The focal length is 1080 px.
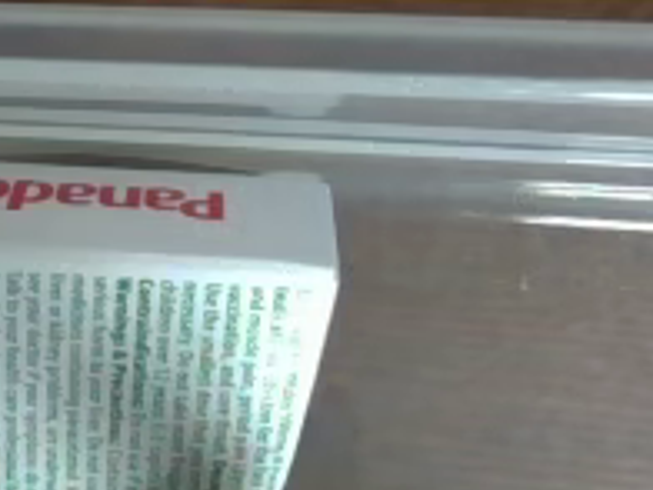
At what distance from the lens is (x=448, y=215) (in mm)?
186

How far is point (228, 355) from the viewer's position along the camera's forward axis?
0.111 meters

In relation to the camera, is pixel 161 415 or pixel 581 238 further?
pixel 581 238

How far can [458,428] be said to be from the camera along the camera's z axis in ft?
0.614

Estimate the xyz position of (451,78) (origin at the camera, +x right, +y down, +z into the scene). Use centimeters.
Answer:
(1.8, -2.6, 18.5)

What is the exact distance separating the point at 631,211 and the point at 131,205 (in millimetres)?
103

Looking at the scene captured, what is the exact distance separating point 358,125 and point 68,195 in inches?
3.22

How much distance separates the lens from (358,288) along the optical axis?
0.185 m

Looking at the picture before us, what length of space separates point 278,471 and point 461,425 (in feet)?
0.245

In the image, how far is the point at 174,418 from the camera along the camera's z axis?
0.112 meters

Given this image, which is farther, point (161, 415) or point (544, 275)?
point (544, 275)

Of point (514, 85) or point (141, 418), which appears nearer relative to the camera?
point (141, 418)

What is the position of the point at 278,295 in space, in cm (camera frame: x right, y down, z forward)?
(-0.5, 0.5, 10.9)

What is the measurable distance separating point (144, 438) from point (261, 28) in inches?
3.49

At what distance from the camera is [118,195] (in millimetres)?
110

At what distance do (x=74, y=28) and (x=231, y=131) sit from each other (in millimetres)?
31

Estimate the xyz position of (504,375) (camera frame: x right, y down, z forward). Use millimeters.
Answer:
(27, 21, 188)

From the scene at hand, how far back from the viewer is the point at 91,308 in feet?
0.351

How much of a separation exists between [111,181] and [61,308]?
14 mm

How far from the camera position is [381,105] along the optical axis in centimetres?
18.4

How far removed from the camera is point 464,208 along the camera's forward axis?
0.611 ft
